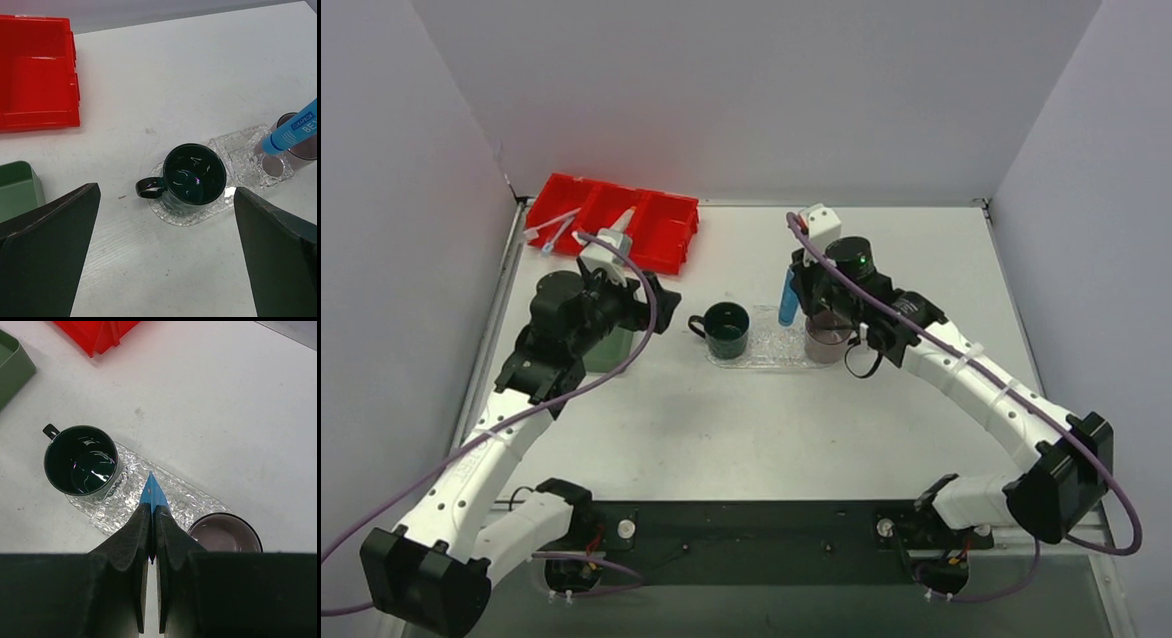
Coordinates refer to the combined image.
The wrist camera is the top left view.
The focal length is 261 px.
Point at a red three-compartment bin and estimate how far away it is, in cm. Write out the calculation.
Pixel: (30, 72)
Edges: (22, 16), (22, 131)
Span in the image = 131 - 16 = 115 px
Physical span ≈ 18.5 cm
Distance from the camera = focal length * physical span / span in the image = 261 * 18.5 / 115 = 42.0 cm
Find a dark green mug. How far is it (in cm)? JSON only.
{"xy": [194, 173], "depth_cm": 41.2}
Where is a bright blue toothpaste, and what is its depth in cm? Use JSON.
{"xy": [308, 122], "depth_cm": 28.8}
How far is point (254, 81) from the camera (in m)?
0.57
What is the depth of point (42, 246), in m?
0.09
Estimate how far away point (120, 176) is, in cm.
41.7
